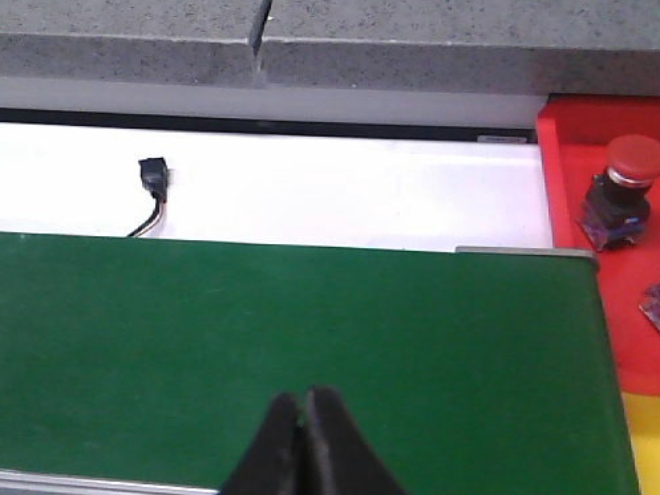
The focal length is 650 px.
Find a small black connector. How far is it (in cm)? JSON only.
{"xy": [152, 169], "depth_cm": 51.8}
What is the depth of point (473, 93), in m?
0.495
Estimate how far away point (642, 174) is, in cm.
39.7
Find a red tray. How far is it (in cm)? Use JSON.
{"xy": [577, 126], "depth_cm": 50.5}
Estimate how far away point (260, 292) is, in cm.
36.9
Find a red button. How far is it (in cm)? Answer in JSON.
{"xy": [639, 158], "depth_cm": 40.0}
